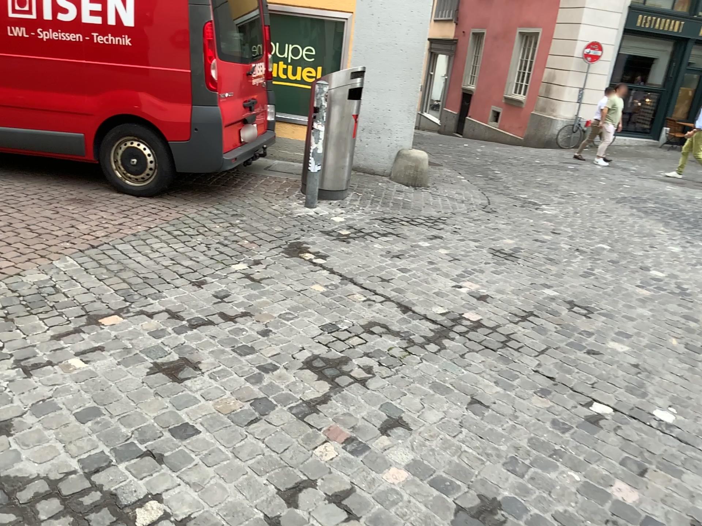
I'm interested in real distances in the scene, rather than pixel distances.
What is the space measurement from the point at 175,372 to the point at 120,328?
0.53 m

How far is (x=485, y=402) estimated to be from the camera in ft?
8.66

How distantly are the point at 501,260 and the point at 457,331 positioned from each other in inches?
58.9

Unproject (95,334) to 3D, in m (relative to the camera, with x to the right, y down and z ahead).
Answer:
(-1.23, 0.35, 2.88)

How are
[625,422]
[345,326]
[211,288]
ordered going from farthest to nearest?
[211,288] > [345,326] > [625,422]

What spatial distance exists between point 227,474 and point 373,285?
6.60ft

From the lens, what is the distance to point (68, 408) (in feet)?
7.56

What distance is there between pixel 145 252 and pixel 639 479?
10.5 ft

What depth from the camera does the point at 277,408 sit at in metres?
2.45

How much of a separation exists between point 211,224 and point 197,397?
2.54 m

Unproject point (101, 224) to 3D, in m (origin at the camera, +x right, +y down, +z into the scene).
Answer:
(-1.86, -0.29, 4.43)

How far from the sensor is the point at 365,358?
9.61 ft

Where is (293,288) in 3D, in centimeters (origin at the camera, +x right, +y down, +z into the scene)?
(-33, 16, 371)

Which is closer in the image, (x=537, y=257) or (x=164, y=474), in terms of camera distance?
(x=164, y=474)

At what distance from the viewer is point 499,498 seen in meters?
2.06

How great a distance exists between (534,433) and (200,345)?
1607 millimetres

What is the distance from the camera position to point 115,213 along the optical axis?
474 cm

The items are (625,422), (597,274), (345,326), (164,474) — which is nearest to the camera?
(164,474)

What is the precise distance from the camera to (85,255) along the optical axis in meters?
3.84

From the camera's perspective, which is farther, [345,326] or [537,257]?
[537,257]

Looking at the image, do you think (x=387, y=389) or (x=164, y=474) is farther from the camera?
(x=387, y=389)

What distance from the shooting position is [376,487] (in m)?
2.05

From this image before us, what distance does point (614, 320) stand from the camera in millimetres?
3701
